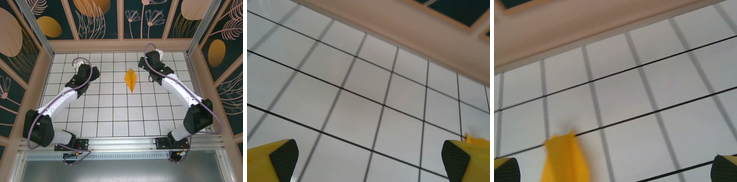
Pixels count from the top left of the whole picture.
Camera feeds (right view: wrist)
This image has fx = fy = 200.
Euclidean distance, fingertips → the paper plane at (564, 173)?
9.8 inches
